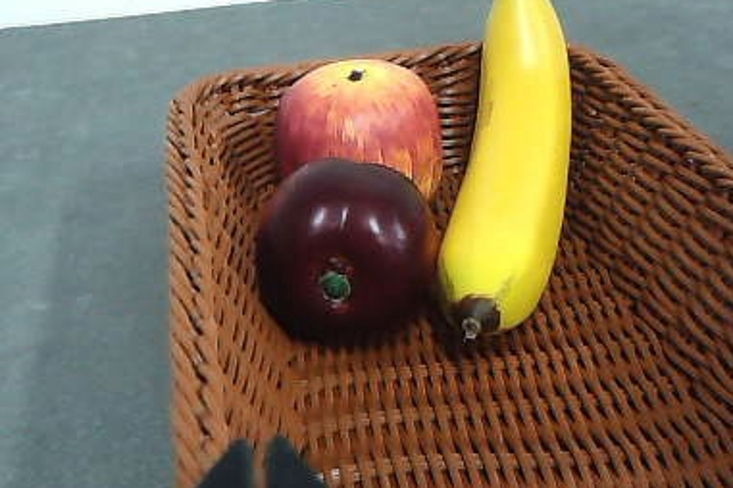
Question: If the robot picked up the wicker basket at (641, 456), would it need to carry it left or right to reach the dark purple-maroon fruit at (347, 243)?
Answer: left

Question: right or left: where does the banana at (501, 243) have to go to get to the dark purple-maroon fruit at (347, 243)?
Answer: left

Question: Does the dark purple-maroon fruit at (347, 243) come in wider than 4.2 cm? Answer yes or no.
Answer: yes

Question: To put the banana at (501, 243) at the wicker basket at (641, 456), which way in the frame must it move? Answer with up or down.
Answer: down

